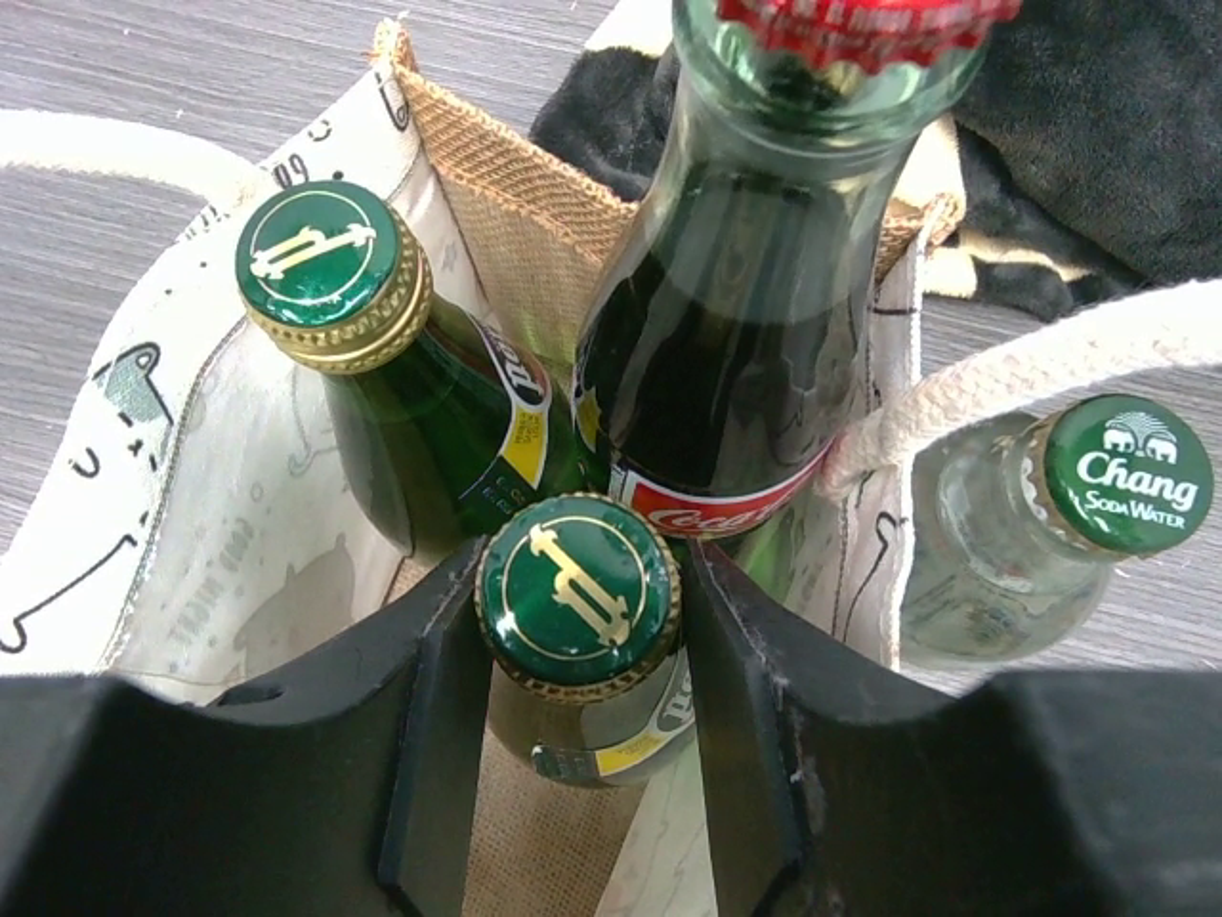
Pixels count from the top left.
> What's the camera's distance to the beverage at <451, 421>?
152 mm
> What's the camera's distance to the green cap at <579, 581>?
117 mm
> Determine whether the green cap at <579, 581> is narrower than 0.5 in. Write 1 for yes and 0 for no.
0
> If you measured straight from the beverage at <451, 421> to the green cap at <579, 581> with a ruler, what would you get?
52 mm
